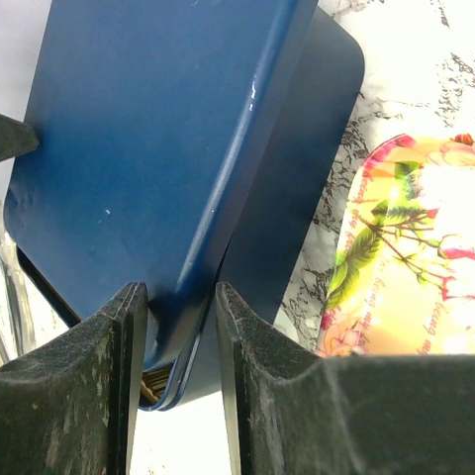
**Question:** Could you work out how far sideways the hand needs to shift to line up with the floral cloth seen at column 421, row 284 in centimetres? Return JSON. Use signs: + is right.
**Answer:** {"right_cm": 9.0}

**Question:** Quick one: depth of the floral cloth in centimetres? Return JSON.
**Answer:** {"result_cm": 14.4}

